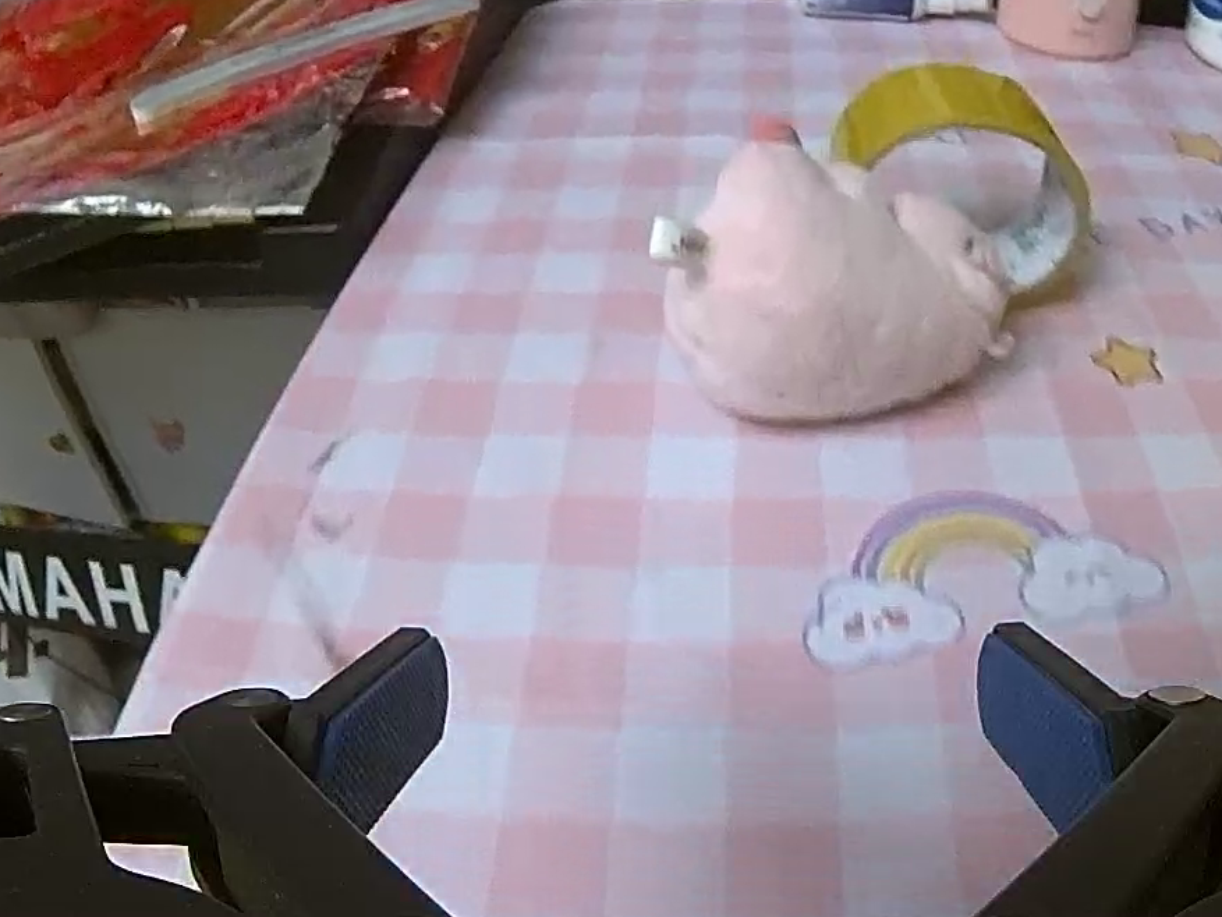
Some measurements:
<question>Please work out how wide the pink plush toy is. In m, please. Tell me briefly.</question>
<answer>0.096 metres, roughly.</answer>
